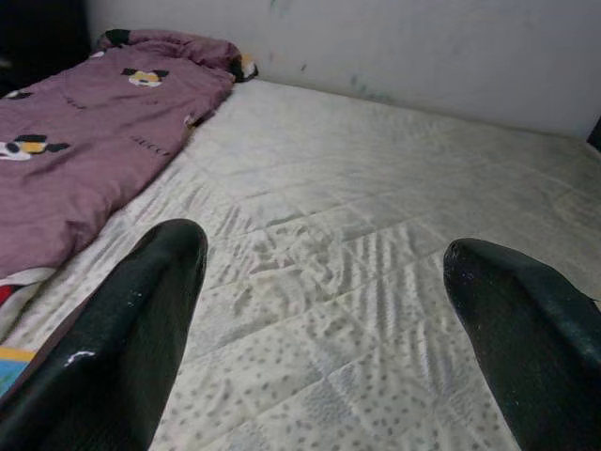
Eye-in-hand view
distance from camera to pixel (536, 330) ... 0.06 m
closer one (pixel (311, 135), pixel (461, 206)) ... pixel (461, 206)
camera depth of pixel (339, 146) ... 0.98 m
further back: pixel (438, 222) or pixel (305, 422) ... pixel (438, 222)
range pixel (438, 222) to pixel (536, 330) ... 0.74 m
